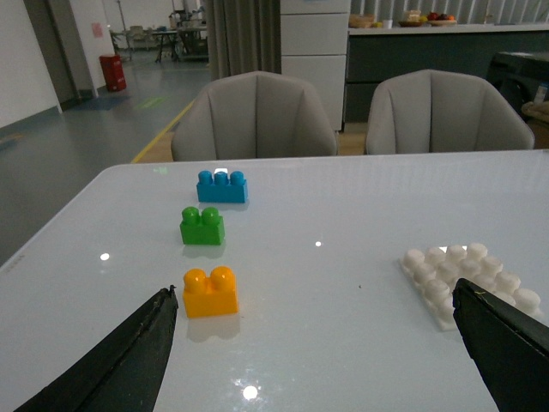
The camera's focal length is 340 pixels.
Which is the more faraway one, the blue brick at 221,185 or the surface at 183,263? The blue brick at 221,185 is further.
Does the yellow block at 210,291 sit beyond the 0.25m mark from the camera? yes
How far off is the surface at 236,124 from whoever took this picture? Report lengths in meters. I'd estimate 1.047m.
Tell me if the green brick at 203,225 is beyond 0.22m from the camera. yes
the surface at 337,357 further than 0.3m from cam yes
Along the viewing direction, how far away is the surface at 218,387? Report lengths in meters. Approximately 0.343m.
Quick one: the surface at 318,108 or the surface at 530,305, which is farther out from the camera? The farther one is the surface at 318,108.
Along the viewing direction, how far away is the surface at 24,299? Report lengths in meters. Roughly 0.463m.
